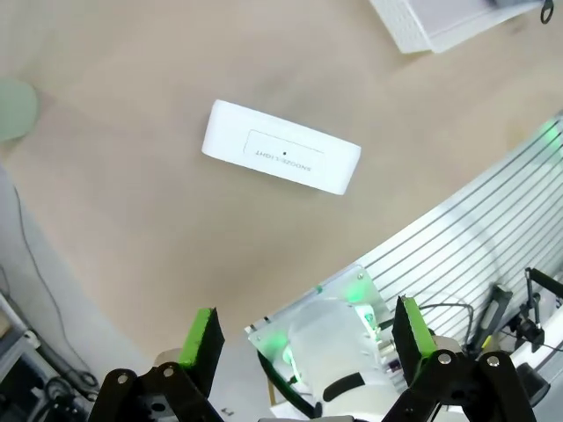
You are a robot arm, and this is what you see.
The camera is separated from pixel 242,258 by 0.359 metres.
The vector from pixel 100,346 to pixel 345,90 has a length of 1.354 metres.
Pixel 100,346 sits 1.127 metres from the camera.
The estimated depth of pixel 276,368 from the camera is 0.549 metres.
